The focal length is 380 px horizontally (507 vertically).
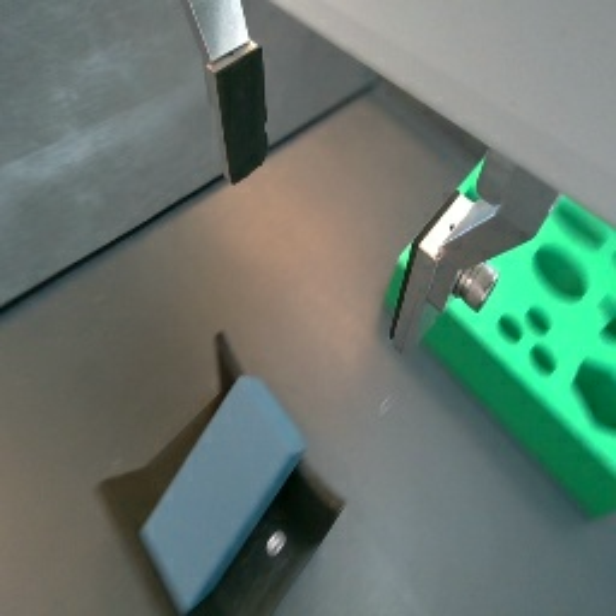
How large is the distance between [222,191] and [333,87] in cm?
21.0

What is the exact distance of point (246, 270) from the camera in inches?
15.11

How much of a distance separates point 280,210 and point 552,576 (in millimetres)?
354

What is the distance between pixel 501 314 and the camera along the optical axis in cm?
33.6

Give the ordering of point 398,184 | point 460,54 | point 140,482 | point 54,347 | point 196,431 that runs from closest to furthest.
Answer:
point 460,54
point 140,482
point 196,431
point 54,347
point 398,184

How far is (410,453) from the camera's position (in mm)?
320

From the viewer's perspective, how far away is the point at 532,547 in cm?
29.8

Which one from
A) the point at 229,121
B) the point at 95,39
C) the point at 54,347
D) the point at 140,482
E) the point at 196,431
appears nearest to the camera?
the point at 229,121

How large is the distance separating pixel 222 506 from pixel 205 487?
0.014 metres

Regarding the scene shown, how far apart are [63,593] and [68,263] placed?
0.210 meters

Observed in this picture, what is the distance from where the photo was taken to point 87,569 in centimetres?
25.3

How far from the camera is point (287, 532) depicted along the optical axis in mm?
273

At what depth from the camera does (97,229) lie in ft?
1.183

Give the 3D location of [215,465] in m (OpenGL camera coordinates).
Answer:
(-0.052, -0.072, -0.228)

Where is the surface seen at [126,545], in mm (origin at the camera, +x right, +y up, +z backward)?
(-108, -110, -230)

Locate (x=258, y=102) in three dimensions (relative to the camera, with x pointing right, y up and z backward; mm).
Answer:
(-18, 64, -155)

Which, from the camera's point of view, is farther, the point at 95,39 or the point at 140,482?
the point at 95,39

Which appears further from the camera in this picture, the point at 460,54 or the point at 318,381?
the point at 318,381

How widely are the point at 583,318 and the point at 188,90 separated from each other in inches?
17.05

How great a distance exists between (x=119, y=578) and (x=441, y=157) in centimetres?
50.4

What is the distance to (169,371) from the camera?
1.064ft

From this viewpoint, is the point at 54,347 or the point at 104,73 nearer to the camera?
the point at 54,347

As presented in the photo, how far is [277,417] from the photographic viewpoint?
232mm
